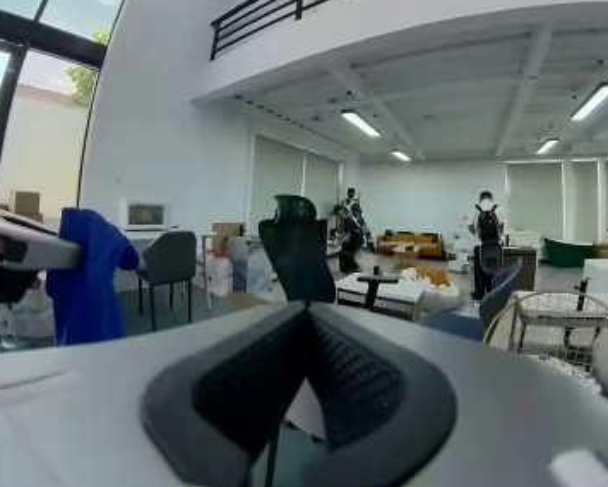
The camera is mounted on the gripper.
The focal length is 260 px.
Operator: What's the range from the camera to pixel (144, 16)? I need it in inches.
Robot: 81.1 inches.
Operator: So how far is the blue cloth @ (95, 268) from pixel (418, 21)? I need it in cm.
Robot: 211.4 centimeters.
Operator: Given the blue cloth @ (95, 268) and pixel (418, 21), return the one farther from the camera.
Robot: Pixel (418, 21).
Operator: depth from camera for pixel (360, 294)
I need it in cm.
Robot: 178.1 centimeters.
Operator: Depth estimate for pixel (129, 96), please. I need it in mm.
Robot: 2308 millimeters.
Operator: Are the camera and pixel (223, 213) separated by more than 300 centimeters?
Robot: Yep.
